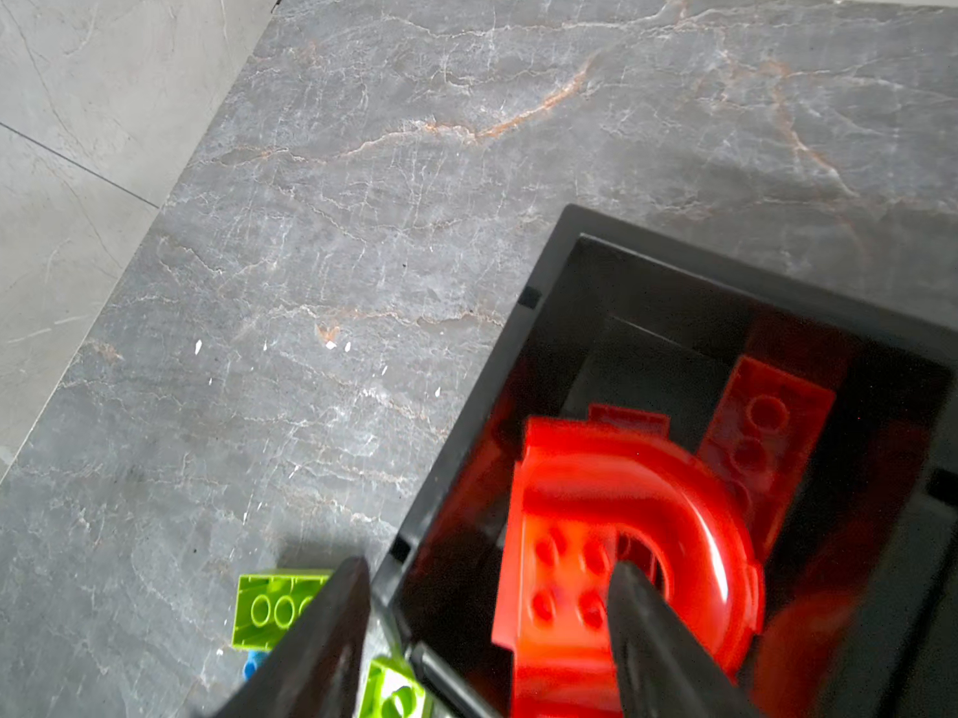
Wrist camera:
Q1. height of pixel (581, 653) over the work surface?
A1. approximately 6.2 cm

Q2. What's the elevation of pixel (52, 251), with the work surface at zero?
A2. approximately 2.0 cm

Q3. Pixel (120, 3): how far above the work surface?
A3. approximately 6.7 cm

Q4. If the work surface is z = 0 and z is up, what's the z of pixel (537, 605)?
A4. approximately 6.6 cm

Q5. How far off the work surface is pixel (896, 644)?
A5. approximately 7.9 cm

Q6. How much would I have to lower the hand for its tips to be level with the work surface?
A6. approximately 11.5 cm

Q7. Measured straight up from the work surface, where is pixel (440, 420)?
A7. approximately 0.0 cm

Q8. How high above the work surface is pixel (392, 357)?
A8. approximately 0.0 cm

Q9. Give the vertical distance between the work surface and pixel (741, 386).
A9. approximately 2.5 cm

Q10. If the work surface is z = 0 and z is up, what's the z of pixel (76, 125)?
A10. approximately 5.1 cm

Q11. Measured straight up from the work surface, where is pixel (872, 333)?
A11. approximately 8.0 cm

